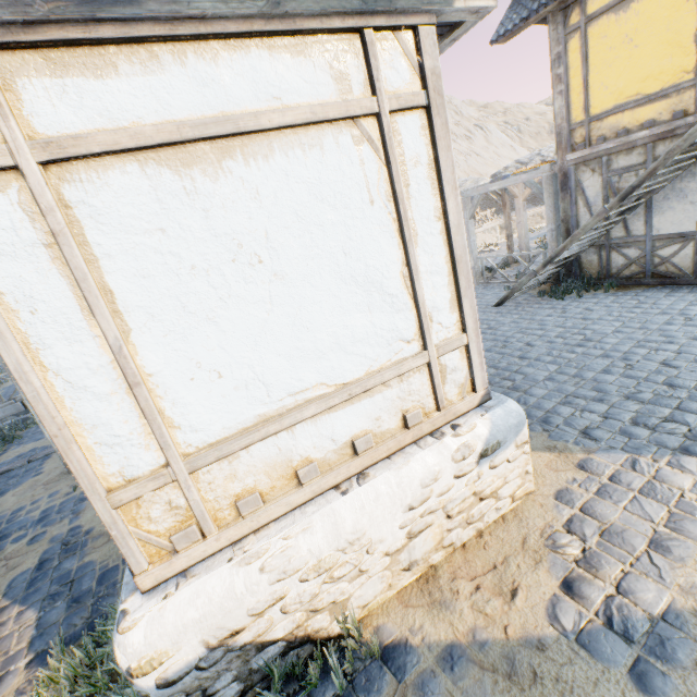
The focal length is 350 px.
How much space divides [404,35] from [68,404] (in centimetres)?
305

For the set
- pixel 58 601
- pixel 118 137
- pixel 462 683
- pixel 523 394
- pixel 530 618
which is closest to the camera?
pixel 118 137

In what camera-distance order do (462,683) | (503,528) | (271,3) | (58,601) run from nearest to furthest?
(271,3) → (462,683) → (503,528) → (58,601)

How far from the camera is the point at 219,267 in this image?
2.07m

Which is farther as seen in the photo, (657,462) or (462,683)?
(657,462)

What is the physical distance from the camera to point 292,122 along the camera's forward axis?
207 centimetres

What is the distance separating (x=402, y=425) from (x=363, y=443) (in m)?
0.40

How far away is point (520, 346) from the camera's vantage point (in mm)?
6430

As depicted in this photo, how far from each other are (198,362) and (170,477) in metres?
0.73

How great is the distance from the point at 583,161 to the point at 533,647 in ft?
30.0

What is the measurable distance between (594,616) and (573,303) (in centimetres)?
706

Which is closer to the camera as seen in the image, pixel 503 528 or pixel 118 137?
pixel 118 137

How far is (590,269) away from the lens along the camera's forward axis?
27.9 ft

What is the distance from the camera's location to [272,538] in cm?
233

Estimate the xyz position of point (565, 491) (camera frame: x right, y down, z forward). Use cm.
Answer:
(204, 134, 327)

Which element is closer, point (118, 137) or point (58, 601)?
point (118, 137)

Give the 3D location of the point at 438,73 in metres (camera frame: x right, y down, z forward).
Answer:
(0.62, -1.90, 2.41)

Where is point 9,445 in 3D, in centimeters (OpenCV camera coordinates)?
(-846, 243, 870)

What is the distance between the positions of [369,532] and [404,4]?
3.52m

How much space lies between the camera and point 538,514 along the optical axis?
10.2ft

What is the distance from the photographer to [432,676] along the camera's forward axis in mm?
2232

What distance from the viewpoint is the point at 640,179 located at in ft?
18.6

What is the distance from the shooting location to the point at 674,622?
2174mm
